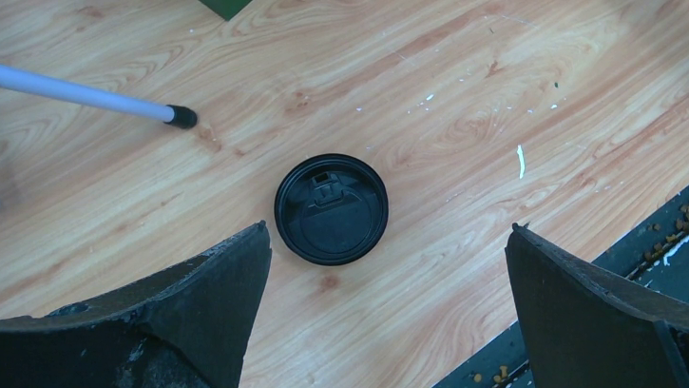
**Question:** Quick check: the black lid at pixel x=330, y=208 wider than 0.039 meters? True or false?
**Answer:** True

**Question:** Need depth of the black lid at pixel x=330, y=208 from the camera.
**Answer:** 0.344 meters

